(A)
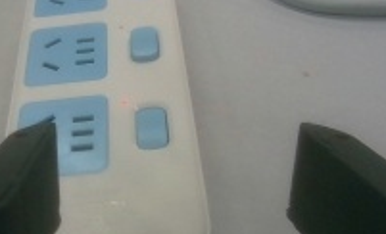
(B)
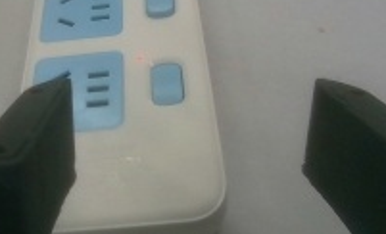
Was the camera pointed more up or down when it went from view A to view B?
down
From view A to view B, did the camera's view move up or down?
down
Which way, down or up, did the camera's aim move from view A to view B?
down
